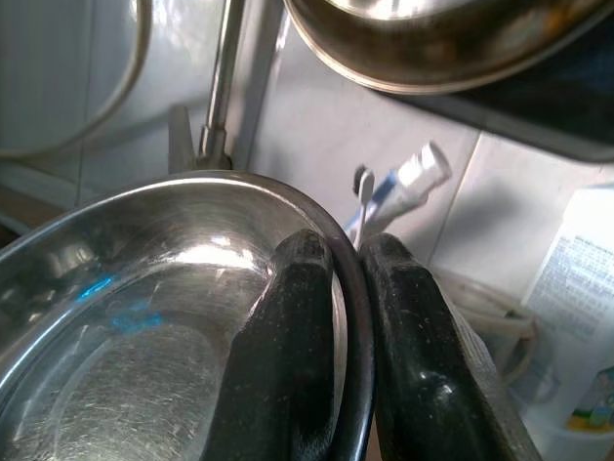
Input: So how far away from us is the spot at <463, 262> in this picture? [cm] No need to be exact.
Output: 35 cm
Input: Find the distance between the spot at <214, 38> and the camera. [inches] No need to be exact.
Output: 14 in
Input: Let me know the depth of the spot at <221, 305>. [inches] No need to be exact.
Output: 6 in
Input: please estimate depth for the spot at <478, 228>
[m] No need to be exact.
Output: 0.34 m
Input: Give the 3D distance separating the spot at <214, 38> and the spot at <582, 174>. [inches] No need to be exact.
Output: 13 in
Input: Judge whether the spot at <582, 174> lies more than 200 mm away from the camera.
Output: yep
